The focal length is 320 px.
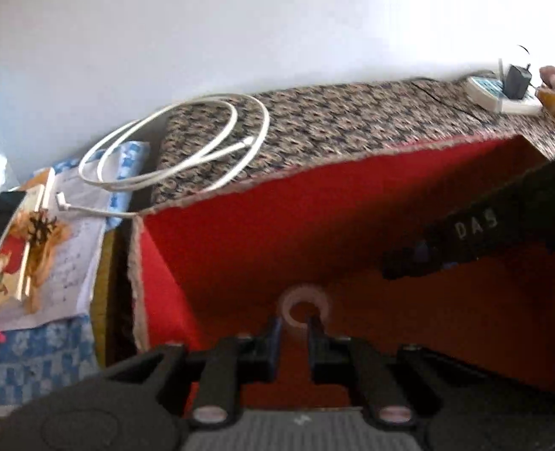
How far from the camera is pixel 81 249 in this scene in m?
0.31

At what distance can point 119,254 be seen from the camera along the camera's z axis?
1.095 ft

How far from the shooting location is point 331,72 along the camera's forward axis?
52.2 centimetres

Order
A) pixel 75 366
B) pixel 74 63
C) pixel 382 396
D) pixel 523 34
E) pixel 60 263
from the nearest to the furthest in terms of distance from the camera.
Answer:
1. pixel 382 396
2. pixel 75 366
3. pixel 60 263
4. pixel 74 63
5. pixel 523 34

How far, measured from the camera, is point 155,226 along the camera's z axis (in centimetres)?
16.9

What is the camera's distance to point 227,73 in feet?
1.62

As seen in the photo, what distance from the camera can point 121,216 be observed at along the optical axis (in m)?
0.33

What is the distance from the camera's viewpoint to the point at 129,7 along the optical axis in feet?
1.21

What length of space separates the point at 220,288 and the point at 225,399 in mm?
160

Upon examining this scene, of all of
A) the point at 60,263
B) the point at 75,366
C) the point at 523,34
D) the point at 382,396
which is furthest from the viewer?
the point at 523,34

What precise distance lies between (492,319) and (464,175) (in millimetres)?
129

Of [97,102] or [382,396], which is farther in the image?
[97,102]

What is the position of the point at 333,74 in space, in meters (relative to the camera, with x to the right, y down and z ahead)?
(0.097, -0.278, 0.527)

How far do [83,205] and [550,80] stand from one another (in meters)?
0.92

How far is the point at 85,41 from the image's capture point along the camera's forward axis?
1.254ft

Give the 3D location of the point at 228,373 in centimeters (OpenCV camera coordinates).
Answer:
(-1.4, 4.0, 7.9)

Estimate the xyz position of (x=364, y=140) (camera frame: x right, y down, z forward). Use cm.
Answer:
(11.6, -11.6, 40.5)

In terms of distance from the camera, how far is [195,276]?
0.20 meters

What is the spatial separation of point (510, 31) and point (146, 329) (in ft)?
2.68

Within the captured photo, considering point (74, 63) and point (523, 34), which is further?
point (523, 34)

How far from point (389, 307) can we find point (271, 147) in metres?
0.25

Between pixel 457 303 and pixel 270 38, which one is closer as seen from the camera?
pixel 457 303

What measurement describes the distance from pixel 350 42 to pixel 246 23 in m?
0.18
